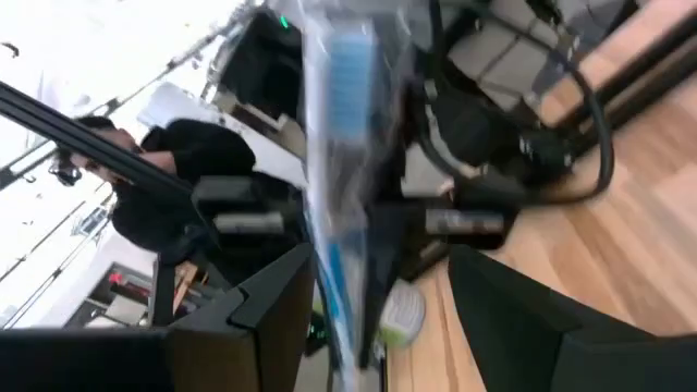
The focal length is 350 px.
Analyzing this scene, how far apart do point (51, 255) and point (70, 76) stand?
81.55 inches

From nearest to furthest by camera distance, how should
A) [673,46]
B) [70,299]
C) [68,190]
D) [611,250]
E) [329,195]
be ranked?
1. [329,195]
2. [611,250]
3. [673,46]
4. [70,299]
5. [68,190]

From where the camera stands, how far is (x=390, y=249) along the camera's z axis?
0.18 meters

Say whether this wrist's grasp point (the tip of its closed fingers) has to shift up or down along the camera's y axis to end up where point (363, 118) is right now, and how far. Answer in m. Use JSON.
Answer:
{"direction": "up", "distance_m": 0.038}

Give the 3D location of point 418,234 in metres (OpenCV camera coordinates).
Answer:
(0.038, 0.021, 0.194)

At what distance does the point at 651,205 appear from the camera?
378 mm

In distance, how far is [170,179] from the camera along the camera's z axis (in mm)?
557

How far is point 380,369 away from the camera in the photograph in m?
0.61

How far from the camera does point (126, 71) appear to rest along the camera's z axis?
3.49 metres

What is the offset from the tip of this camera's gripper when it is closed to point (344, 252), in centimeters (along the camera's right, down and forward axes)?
(-1.2, 0.0, 0.8)

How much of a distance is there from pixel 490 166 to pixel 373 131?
0.48 m

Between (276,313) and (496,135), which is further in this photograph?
(496,135)

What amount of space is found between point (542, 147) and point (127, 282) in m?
3.63

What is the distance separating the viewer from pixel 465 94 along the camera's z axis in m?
0.48

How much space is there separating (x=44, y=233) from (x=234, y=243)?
507.1 centimetres

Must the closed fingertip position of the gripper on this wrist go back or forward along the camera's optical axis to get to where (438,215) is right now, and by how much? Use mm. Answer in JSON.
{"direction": "forward", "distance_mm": 89}

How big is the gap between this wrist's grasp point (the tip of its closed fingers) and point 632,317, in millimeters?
364

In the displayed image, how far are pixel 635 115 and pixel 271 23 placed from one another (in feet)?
1.54

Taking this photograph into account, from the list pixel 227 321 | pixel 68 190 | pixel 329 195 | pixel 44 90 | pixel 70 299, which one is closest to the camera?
pixel 227 321

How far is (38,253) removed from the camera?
12.919 feet

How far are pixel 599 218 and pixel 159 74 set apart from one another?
4164mm

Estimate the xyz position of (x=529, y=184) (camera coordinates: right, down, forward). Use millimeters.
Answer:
(266, -18, 517)

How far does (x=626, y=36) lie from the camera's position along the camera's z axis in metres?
0.52

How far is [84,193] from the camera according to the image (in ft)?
14.14

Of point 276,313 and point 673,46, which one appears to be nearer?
point 276,313

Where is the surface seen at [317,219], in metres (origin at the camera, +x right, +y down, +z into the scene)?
(-0.009, 0.007, 0.109)

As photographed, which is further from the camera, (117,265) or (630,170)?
(117,265)
